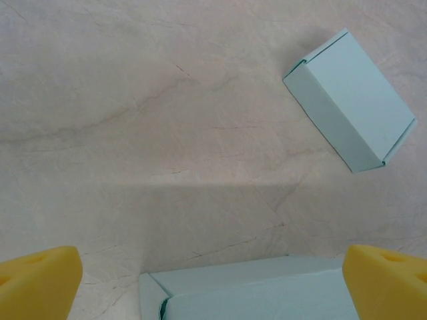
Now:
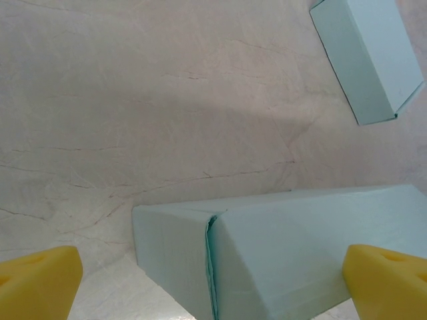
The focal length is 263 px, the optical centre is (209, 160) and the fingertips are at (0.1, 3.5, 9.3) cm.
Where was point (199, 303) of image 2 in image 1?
out of view
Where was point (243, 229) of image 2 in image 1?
out of view
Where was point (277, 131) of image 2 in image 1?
[262, 199]
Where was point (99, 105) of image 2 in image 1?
[100, 214]
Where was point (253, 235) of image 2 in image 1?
out of view
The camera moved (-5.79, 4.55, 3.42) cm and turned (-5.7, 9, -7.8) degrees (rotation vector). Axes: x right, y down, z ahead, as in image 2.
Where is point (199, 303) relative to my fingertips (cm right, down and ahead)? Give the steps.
Match in image 1: out of view, so can't triangulate
Depth by eye ≈ 10.0 cm
Right of the camera = (x - centre x) · depth / focal length = (199 - 209) · 10.0 / 263 = -0.4 cm
Down from the camera = (y - centre y) · depth / focal length = (303 - 160) · 10.0 / 263 = 5.4 cm
Offset = (right, down, depth) - fingertips = (-0.4, 5.4, 10.0) - (0.1, 3.5, 9.3) = (-0.5, 1.9, 0.7) cm
Between the fingers? no
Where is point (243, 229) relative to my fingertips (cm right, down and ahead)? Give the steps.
Match in image 1: out of view, so can't triangulate
Depth by eye ≈ 8.9 cm
Right of the camera = (x - centre x) · depth / focal length = (243 - 209) · 8.9 / 263 = 1.2 cm
Down from the camera = (y - centre y) · depth / focal length = (229 - 160) · 8.9 / 263 = 2.3 cm
Offset = (right, down, depth) - fingertips = (1.2, 2.3, 8.9) - (0.1, 3.5, 9.3) = (1.1, -1.2, -0.4) cm
Between the fingers? maybe
